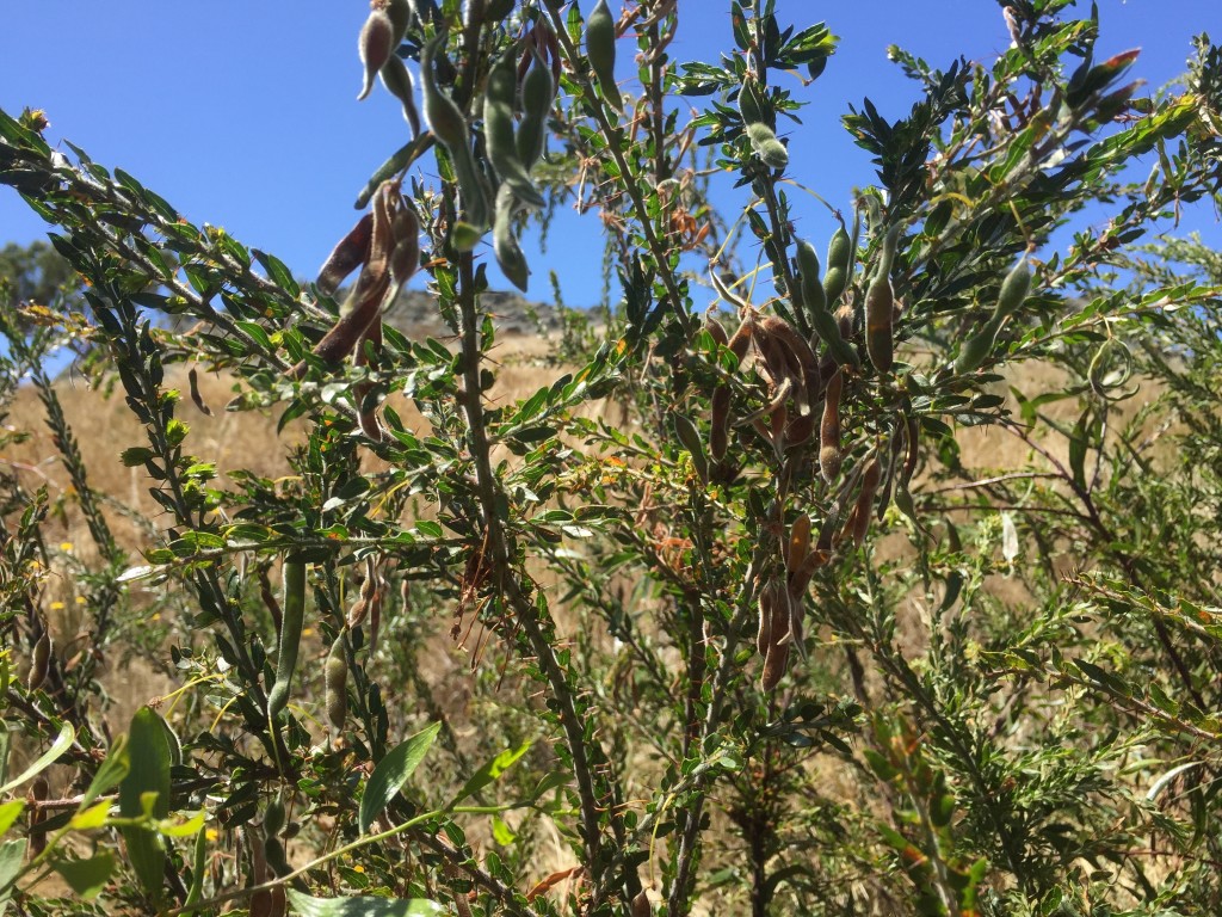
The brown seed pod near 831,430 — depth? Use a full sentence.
The camera sees the brown seed pod near 831,430 at a depth of 15.2 inches.
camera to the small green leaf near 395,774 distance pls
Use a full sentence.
In this image, the depth of the small green leaf near 395,774 is roughly 14.4 inches.
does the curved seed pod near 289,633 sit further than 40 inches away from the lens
no
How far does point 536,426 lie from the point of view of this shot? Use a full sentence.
Point 536,426 lies at roughly 15.7 inches from the camera.
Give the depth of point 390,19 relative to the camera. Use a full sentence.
In this image, the depth of point 390,19 is roughly 12.2 inches.
